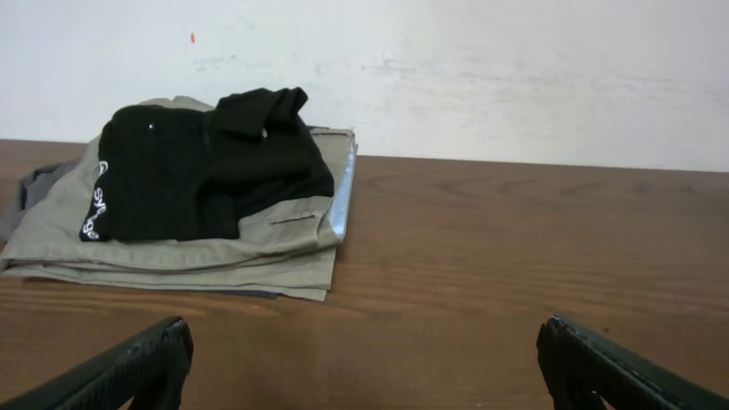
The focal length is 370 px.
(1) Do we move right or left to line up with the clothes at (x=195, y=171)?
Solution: left
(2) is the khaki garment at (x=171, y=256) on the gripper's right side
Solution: no
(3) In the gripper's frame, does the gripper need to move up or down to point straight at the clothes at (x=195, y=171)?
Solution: down
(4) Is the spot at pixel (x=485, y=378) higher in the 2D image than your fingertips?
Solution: no
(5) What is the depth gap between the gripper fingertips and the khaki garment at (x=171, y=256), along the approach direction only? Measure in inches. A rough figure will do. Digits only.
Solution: 7
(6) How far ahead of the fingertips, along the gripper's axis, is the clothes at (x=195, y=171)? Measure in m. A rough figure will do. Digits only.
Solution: 0.24
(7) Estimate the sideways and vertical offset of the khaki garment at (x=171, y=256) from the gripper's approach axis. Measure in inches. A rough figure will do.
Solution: 7 to the left, then 4 down
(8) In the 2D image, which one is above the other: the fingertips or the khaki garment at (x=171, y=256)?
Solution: the khaki garment at (x=171, y=256)
